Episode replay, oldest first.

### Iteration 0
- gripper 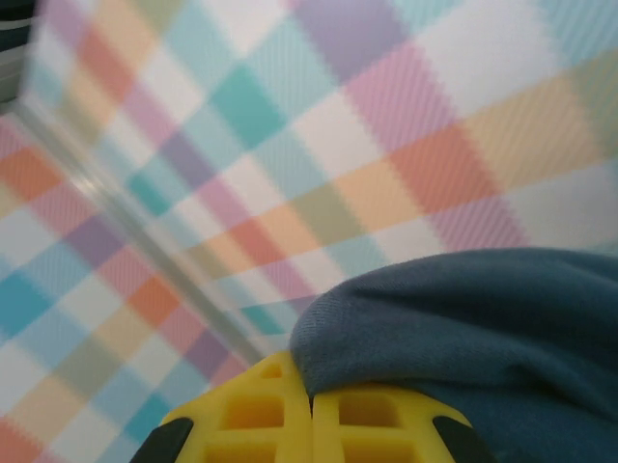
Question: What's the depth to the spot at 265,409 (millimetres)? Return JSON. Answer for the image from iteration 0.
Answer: {"answer_mm": 71}

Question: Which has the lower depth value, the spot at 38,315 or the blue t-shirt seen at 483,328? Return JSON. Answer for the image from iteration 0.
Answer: {"answer": "blue t-shirt seen at 483,328"}


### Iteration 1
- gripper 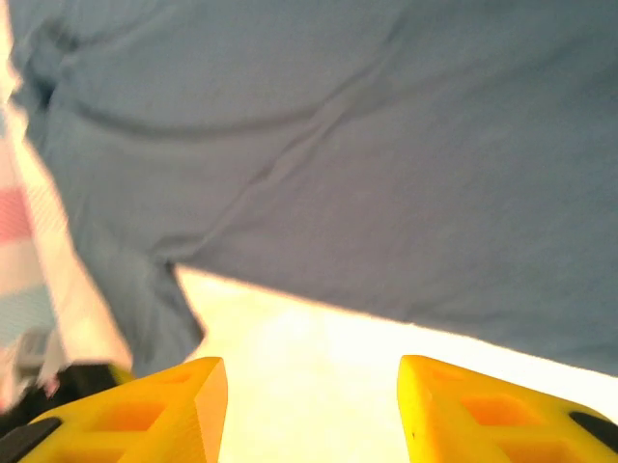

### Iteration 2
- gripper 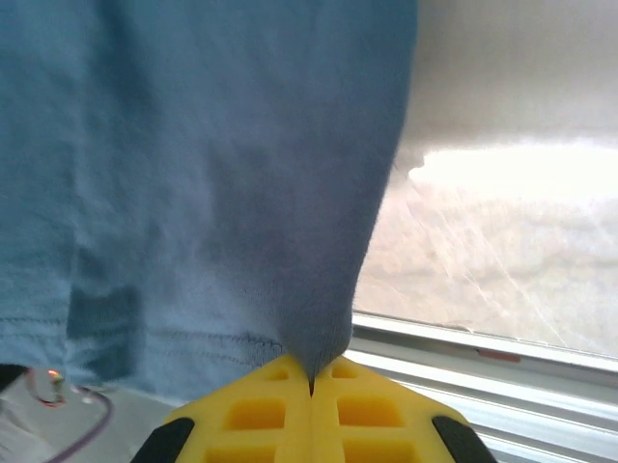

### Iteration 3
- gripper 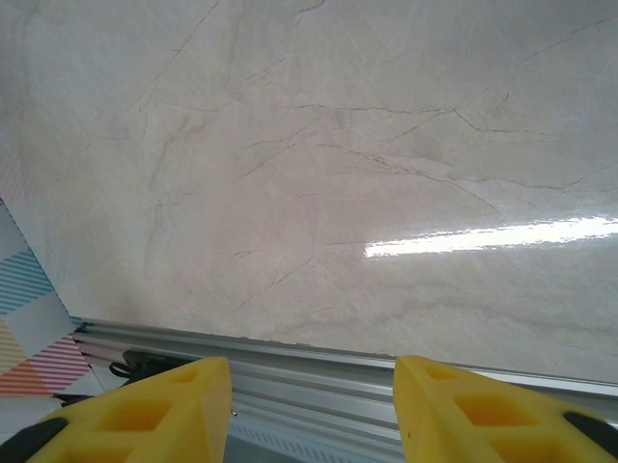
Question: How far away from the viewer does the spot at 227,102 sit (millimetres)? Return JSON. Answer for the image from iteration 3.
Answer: {"answer_mm": 265}

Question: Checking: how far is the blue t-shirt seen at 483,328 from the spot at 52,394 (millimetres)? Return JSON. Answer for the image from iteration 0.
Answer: {"answer_mm": 810}

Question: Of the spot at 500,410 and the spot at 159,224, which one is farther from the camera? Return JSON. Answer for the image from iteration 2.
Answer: {"answer": "spot at 500,410"}

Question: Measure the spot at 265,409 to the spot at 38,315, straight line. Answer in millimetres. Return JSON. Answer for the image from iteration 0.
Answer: {"answer_mm": 783}

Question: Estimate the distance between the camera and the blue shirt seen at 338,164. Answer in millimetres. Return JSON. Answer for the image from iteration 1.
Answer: {"answer_mm": 223}

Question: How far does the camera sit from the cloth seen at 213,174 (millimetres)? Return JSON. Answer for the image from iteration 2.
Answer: {"answer_mm": 154}

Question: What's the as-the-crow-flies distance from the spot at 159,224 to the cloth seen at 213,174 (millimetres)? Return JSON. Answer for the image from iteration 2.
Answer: {"answer_mm": 34}

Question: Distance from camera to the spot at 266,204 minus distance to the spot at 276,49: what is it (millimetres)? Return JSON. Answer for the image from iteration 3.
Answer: {"answer_mm": 60}

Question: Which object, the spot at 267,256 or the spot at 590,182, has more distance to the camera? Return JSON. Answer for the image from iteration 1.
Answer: {"answer": "spot at 267,256"}

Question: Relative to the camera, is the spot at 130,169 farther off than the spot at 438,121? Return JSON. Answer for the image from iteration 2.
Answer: {"answer": true}

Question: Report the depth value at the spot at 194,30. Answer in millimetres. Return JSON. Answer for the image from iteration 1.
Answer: {"answer_mm": 274}

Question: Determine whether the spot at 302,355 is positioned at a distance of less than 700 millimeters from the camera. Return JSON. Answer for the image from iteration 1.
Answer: {"answer": true}

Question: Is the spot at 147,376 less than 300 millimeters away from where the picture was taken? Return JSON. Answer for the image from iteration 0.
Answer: {"answer": false}

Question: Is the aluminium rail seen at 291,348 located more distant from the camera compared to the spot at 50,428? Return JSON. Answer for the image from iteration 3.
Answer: {"answer": true}

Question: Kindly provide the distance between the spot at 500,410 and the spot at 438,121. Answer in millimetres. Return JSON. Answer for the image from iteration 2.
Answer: {"answer_mm": 155}

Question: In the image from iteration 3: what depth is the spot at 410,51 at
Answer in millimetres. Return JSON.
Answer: {"answer_mm": 187}

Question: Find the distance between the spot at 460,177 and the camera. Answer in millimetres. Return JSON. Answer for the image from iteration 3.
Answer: {"answer_mm": 199}

